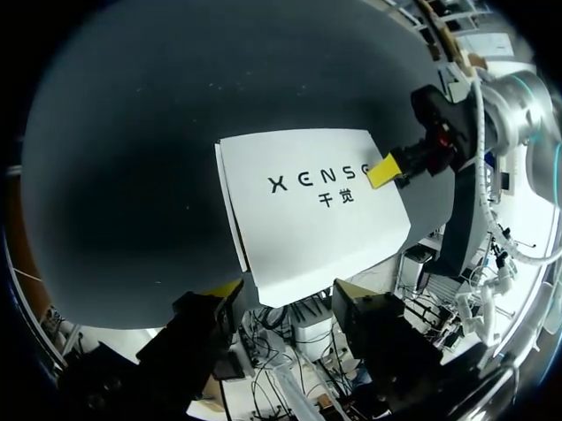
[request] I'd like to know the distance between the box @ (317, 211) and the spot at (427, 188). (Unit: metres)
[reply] My estimate is 0.388 metres.
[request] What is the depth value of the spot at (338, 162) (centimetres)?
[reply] The spot at (338, 162) sits about 18.2 centimetres away.
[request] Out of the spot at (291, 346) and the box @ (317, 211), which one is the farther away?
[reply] I think the spot at (291, 346).
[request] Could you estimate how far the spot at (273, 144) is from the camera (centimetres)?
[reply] Somewhere near 17.4 centimetres.
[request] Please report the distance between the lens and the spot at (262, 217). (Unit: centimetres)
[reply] Its depth is about 14.9 centimetres.
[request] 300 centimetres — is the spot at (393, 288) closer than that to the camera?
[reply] yes
